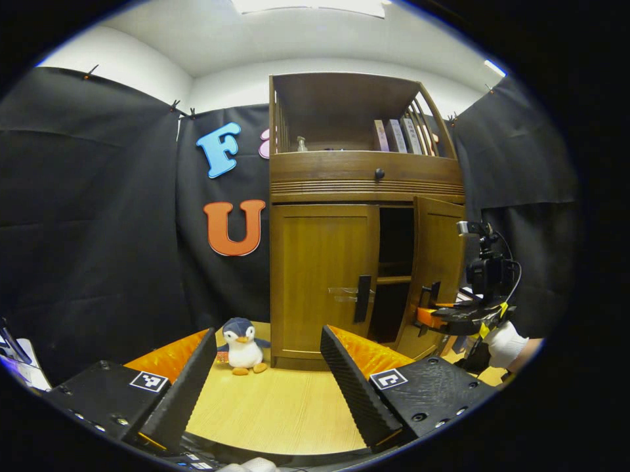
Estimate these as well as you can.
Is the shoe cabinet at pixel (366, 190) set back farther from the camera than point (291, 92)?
No.
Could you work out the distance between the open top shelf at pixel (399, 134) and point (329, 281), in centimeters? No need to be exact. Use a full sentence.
The real-world distance between the open top shelf at pixel (399, 134) and point (329, 281) is approximately 65 centimeters.
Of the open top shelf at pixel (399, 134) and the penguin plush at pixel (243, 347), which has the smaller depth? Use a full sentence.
Between the open top shelf at pixel (399, 134) and the penguin plush at pixel (243, 347), the one that comes first in depth is the penguin plush.
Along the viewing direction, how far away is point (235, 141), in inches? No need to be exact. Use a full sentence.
Measured from the camera, point (235, 141) is 36 inches away.
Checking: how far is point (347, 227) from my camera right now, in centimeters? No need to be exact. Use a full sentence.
Point (347, 227) has a depth from the camera of 50 centimeters.
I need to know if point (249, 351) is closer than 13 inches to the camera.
No.
